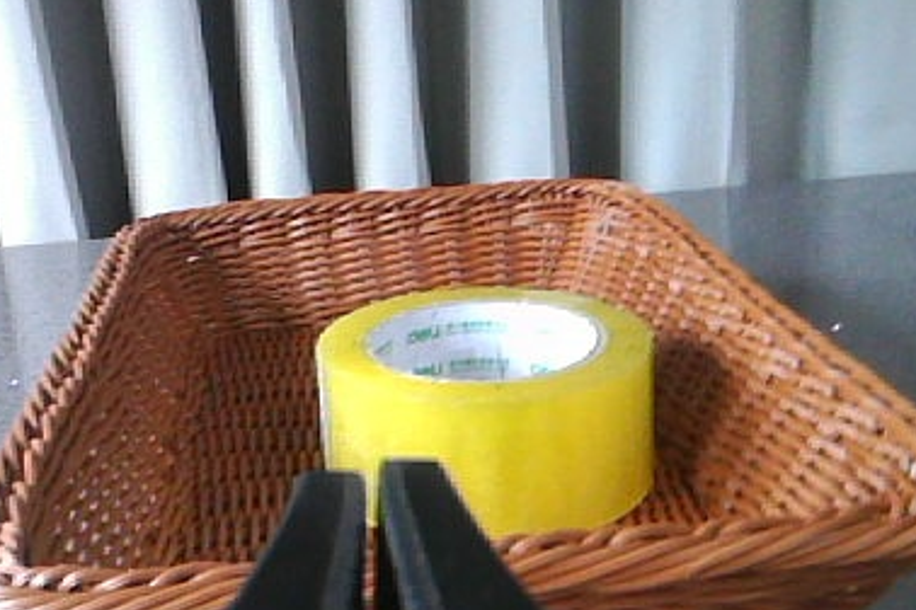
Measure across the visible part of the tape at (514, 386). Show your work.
Real size ≈ 10.3 cm
Edges: (324, 415), (651, 409)
Size in pixels = √((651 - 324)² + (415 - 409)²) = 327 px
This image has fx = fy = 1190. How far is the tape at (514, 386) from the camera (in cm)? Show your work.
Distance = focal length · real size / size in pixels = 1190 · 10.3 / 327 = 37.5 cm
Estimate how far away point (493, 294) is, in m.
0.434
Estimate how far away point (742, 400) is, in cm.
38.2
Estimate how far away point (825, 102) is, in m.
0.821
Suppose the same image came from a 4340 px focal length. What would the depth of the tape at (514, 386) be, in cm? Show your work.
Distance = focal length · real size / size in pixels = 4340 · 10.3 / 327 = 136.7 cm
